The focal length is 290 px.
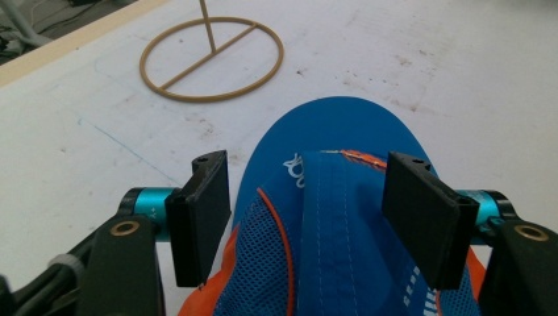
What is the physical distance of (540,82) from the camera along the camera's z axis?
0.935ft

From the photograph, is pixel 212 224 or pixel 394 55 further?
pixel 394 55

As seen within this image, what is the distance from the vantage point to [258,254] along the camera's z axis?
4.05 inches

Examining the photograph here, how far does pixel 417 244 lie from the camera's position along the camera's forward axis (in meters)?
0.08

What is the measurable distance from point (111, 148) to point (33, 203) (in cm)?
6.6

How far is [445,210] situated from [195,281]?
0.07 metres

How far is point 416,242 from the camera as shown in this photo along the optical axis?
3.29 inches

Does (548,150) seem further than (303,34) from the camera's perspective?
No

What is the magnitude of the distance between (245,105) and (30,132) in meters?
0.19

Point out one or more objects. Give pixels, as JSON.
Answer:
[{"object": "cap", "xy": [342, 217]}]

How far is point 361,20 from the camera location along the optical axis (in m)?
0.36

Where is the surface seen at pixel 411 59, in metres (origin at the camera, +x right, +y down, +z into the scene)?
(0.146, -0.107, 0.311)

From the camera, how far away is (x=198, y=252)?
0.07 m

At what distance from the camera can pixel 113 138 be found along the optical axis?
0.25m

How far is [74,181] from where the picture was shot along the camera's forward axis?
221 millimetres

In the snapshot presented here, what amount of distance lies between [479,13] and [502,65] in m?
0.11

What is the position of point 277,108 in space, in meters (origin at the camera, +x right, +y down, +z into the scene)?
(-0.001, -0.045, 0.267)

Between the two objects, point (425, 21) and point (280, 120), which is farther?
point (425, 21)
